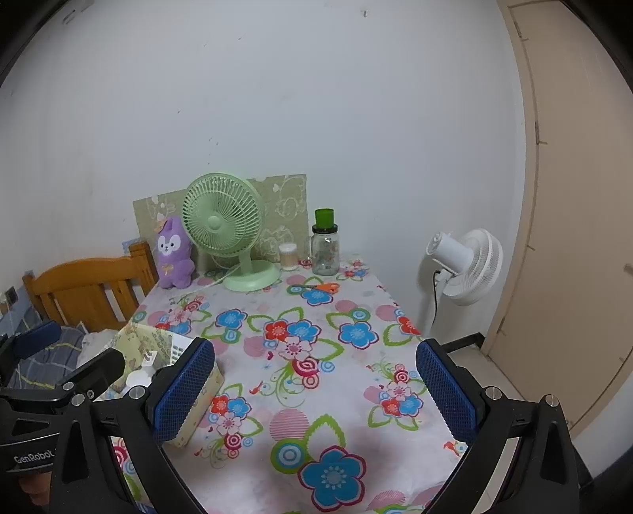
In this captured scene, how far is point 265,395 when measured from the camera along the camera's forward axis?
0.346 metres

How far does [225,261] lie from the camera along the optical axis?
2.550ft

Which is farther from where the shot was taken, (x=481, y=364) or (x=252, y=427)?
(x=481, y=364)

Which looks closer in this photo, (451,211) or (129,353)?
(129,353)

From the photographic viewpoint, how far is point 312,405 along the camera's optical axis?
1.077 ft

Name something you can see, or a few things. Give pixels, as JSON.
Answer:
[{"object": "box", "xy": [197, 407]}, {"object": "door", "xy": [585, 237]}]

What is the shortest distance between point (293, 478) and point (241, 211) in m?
0.504

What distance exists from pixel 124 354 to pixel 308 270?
21.72 inches

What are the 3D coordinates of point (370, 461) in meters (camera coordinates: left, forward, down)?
(-0.072, 0.237, 0.245)

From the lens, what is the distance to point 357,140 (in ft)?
2.220

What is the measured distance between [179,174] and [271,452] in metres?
0.752

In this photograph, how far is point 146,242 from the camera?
0.684 meters

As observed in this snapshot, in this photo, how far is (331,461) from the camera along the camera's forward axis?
0.242 meters

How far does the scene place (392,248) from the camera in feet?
2.825

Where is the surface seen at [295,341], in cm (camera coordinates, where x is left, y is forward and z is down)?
(3.8, 46.3, 13.8)

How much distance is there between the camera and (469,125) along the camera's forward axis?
67.7cm

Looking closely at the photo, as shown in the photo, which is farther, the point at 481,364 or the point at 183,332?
the point at 481,364

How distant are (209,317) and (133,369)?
0.756ft
